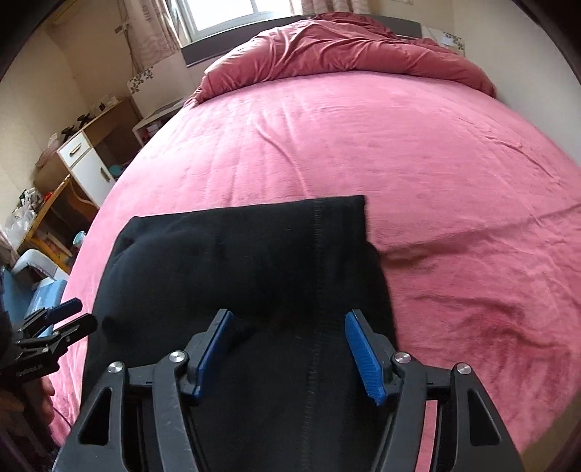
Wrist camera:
1. What depth does the camera see the surface at <159, 131> at?
Depth: 733 mm.
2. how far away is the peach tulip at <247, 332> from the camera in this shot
I don't see a peach tulip.
3. Point to the pants, then give the depth in mm.
<254, 247>, 167 mm
